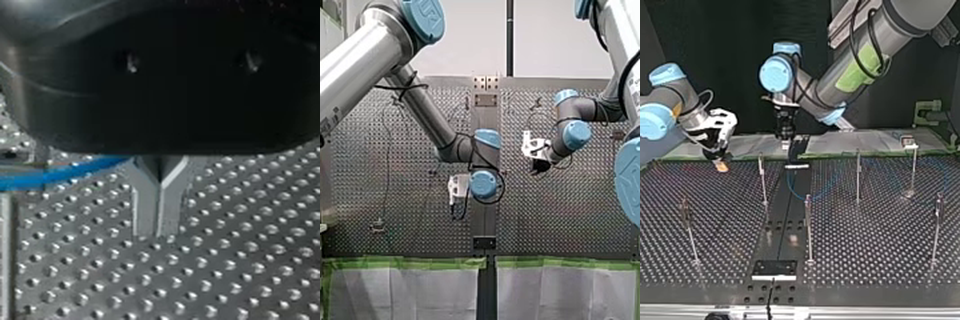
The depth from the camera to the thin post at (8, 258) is 10.6 inches.
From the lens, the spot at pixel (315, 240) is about 16.5 inches away.
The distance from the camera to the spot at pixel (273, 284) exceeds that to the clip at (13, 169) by 5.7 inches.
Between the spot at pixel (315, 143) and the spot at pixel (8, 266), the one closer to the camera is the spot at pixel (8, 266).
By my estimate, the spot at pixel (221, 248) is 15.3 inches from the camera.
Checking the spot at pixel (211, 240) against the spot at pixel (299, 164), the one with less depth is the spot at pixel (211, 240).
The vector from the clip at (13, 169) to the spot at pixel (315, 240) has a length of 10.5 inches.
